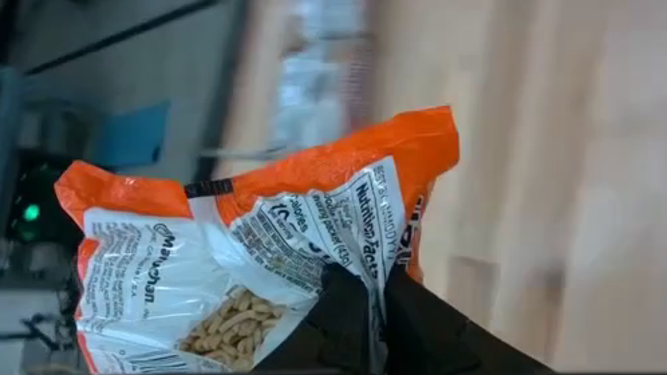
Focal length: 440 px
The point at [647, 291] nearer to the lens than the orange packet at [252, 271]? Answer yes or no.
No.

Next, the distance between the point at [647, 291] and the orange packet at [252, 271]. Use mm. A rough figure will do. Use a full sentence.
The direct distance between the point at [647, 291] and the orange packet at [252, 271] works out to 268 mm.

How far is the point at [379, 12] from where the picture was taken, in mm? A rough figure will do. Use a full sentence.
The estimated depth of the point at [379, 12] from the camera is 430 mm.

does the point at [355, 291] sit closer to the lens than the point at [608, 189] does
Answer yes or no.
Yes.

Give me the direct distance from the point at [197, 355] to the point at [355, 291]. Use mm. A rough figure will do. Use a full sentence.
The direct distance between the point at [197, 355] and the point at [355, 291] works out to 44 mm.

